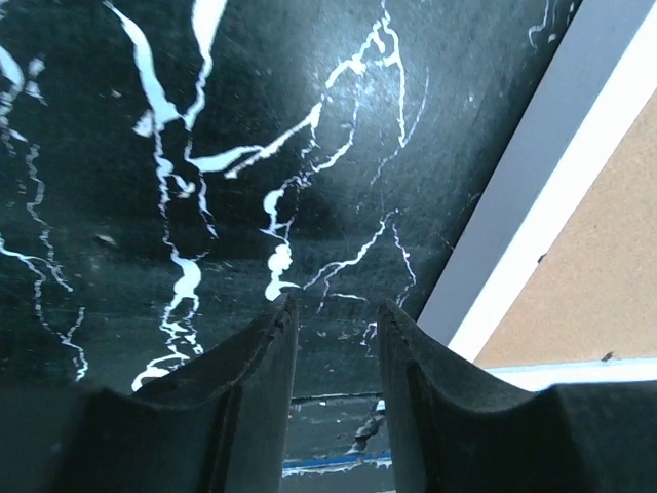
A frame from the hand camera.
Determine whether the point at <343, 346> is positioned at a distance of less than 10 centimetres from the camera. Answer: No
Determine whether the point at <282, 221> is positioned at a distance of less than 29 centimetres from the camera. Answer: Yes
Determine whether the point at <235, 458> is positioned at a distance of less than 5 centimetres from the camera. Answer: No
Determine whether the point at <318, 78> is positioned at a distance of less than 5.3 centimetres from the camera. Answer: No
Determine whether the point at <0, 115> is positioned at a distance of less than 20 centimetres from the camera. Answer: Yes
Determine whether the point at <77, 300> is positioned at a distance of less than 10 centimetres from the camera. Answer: No
